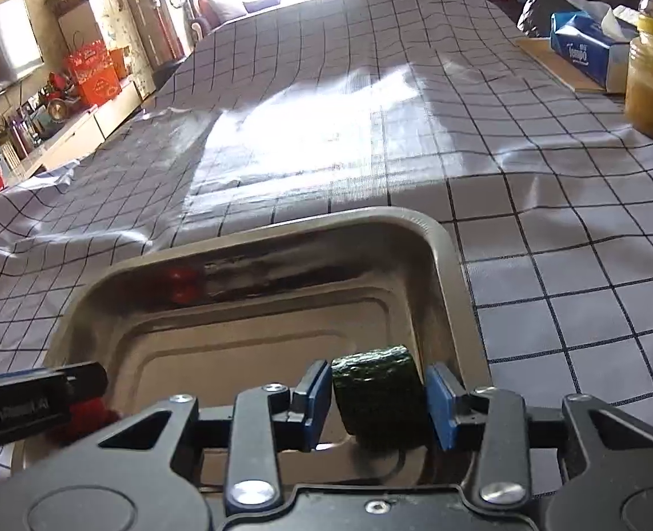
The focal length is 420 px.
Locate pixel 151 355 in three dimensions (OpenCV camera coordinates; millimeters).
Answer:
(-111, 56, 249)

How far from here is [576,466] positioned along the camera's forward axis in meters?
0.061

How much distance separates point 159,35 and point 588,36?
14.124 ft

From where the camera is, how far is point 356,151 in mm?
337

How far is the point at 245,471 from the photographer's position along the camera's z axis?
0.063m

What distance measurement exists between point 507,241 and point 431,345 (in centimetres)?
9.6

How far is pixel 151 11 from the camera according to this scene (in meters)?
3.423

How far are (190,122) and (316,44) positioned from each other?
0.809 feet

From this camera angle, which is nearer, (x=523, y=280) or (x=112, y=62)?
(x=523, y=280)

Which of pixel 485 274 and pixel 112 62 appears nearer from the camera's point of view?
pixel 485 274

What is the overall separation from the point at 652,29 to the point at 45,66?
421.7 centimetres

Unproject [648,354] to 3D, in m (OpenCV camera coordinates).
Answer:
(0.155, 0.044, 0.161)

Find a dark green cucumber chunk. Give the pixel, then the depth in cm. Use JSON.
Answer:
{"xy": [378, 402], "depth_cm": 14.9}

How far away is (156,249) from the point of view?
31.2cm

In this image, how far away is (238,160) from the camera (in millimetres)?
382

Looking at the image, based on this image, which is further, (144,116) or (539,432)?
(144,116)

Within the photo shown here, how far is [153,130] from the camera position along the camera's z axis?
576mm

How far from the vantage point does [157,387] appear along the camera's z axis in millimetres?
232

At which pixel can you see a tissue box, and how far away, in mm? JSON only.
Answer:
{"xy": [590, 46], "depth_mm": 349}
